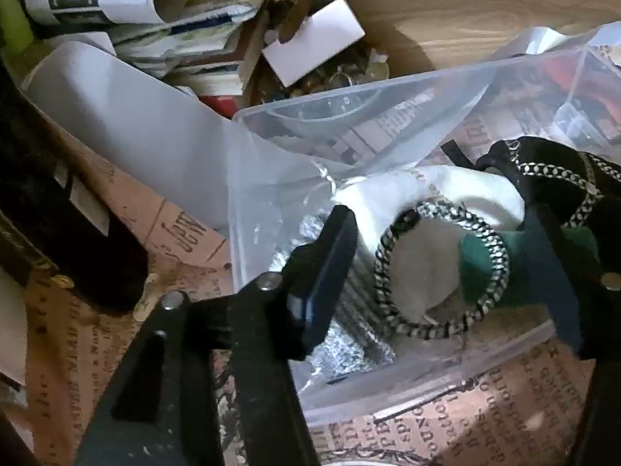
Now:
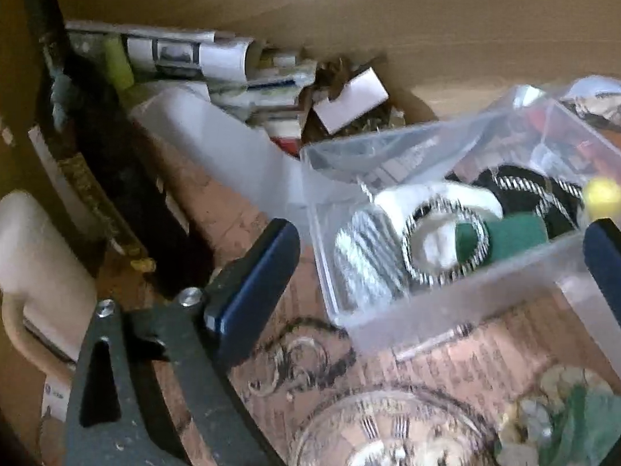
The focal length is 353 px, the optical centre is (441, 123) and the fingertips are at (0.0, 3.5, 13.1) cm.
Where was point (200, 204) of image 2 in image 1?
[115, 197]
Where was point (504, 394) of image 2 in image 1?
[520, 463]
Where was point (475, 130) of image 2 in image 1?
[480, 82]
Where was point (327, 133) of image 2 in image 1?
[282, 86]
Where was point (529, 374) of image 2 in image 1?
[552, 434]
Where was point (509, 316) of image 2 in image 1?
[529, 357]
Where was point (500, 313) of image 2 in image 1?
[518, 354]
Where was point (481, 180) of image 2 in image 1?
[493, 157]
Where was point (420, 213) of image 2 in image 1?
[403, 223]
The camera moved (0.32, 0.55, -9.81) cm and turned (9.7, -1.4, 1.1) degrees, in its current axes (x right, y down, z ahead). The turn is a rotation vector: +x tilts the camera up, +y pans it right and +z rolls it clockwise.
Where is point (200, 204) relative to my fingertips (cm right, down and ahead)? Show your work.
In image 1: (115, 197)
Lens distortion: too large to triangulate
Depth ~ 23.4 cm
Right of the camera ~ -19.8 cm
Down from the camera ~ 6.7 cm
Offset = (right, down, depth) - fingertips = (-19.8, 6.7, 23.4) - (0.0, 3.5, 13.1) = (-19.8, 3.2, 10.3) cm
Between the fingers? no
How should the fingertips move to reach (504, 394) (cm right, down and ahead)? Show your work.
In image 1: (520, 463)
Lens distortion: too large to triangulate
Depth ~ 17.4 cm
Right of the camera ~ 4.0 cm
Down from the camera ~ 17.4 cm
Offset = (right, down, depth) - fingertips = (4.0, 17.4, 17.4) - (0.0, 3.5, 13.1) = (4.0, 13.9, 4.3) cm
Between the fingers? no
